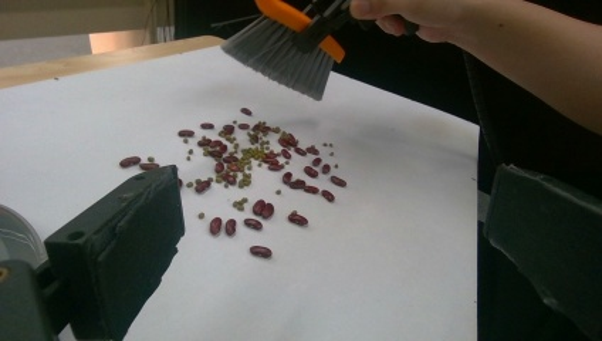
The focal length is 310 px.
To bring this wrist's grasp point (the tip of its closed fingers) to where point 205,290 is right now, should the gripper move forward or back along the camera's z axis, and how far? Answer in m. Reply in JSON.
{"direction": "forward", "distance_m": 0.084}

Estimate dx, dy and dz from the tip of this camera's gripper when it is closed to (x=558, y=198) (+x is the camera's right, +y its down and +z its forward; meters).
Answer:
(0.048, 0.004, -0.043)

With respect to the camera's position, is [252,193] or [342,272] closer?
[342,272]

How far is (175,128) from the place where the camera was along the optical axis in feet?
1.103

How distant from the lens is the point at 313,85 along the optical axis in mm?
377

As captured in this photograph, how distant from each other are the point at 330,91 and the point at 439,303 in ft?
1.264

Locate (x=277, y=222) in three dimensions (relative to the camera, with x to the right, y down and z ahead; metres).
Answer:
(-0.020, 0.043, 0.257)

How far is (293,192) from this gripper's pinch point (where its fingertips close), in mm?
182

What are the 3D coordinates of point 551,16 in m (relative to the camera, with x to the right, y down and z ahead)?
(0.241, -0.148, 0.295)

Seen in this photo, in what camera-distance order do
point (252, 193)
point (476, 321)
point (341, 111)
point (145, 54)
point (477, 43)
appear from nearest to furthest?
1. point (476, 321)
2. point (252, 193)
3. point (477, 43)
4. point (341, 111)
5. point (145, 54)

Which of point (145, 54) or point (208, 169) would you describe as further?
point (145, 54)

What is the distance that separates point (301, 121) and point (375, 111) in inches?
5.85

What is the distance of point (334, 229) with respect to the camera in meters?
0.264

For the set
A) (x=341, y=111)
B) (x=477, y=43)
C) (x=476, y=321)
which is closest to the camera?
(x=476, y=321)

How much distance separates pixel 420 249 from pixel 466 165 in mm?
201

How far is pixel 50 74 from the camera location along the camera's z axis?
1.317ft

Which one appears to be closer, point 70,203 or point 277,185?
point 70,203

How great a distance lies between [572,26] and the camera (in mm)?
290

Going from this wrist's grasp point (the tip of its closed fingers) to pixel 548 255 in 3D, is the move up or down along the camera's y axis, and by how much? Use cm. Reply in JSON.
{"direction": "down", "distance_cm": 1.7}

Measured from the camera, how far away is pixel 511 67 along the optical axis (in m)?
0.319

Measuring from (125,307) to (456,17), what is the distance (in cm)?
36.6

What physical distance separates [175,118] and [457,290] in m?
0.329

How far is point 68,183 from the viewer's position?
242mm

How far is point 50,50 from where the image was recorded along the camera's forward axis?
1.412 m

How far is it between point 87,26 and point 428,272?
179.7 cm

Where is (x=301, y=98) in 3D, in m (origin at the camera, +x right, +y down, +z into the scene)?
(0.001, -0.111, 0.476)

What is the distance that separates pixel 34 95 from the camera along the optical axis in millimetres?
330
